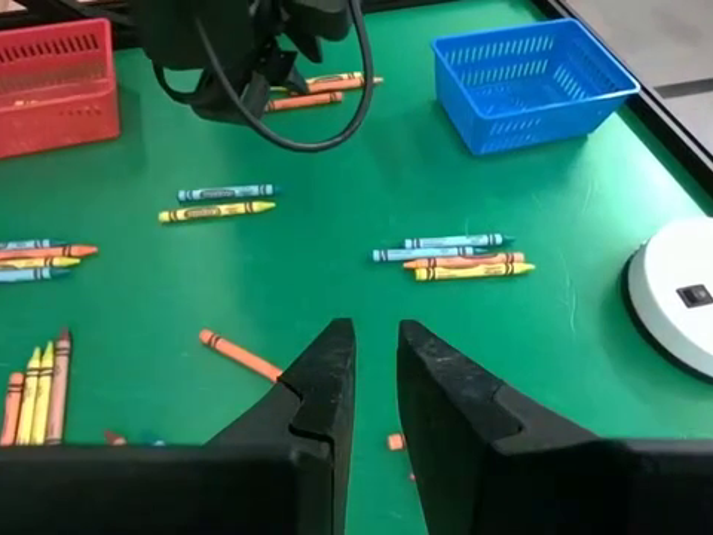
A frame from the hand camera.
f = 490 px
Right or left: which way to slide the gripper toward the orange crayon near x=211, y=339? Left.
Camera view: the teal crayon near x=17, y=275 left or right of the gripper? Left.
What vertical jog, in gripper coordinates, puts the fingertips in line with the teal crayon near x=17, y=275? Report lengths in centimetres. Down 7.7 cm.
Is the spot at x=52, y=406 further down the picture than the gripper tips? Yes.
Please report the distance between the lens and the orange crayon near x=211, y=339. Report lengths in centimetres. ~33.0 cm.
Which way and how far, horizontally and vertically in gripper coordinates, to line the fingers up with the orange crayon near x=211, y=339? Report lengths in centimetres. Left 9.7 cm and down 10.9 cm.
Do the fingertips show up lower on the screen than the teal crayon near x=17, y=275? Yes.
